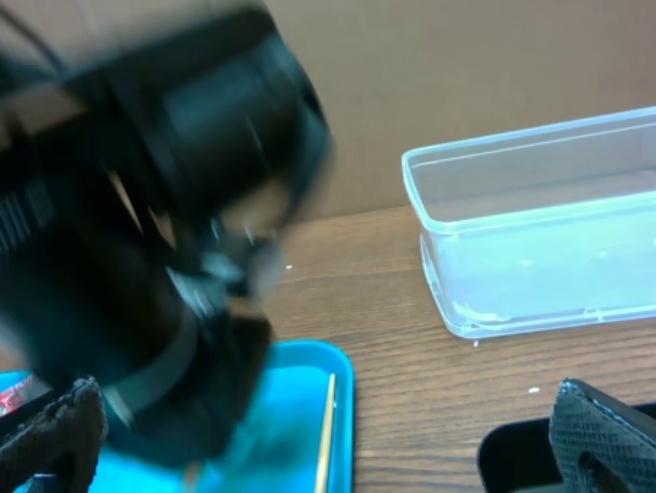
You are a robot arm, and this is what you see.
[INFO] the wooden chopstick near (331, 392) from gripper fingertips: 10.3 in
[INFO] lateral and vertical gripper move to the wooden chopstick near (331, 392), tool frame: right: 0.1 in / down: 7.0 in
